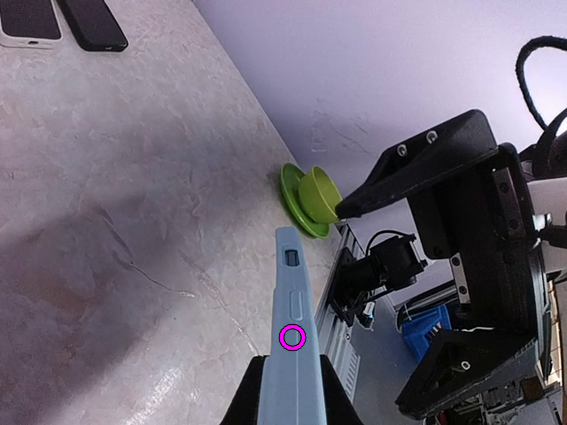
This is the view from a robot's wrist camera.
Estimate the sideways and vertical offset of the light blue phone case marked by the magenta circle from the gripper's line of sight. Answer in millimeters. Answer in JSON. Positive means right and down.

{"right_mm": 1, "down_mm": -25}

